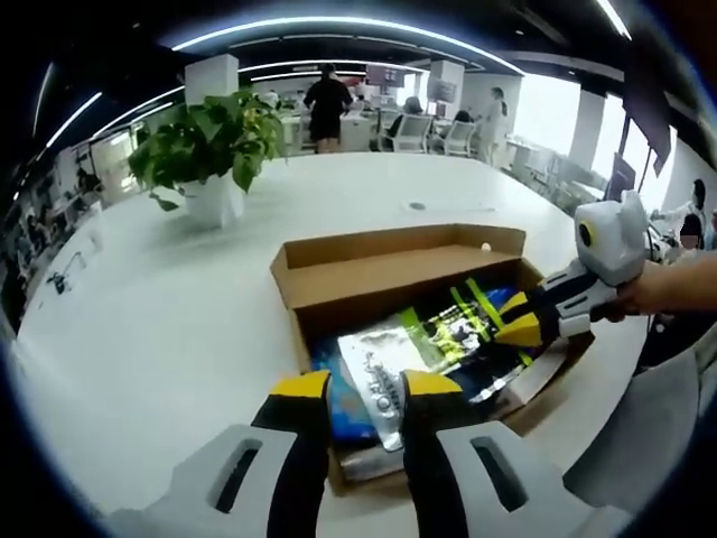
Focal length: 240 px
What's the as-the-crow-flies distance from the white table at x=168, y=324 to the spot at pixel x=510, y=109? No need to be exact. 626 centimeters
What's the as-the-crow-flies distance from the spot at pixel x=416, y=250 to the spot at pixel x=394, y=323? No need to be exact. 18 centimeters
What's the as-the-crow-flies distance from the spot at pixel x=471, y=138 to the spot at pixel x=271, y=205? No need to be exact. 364 centimeters
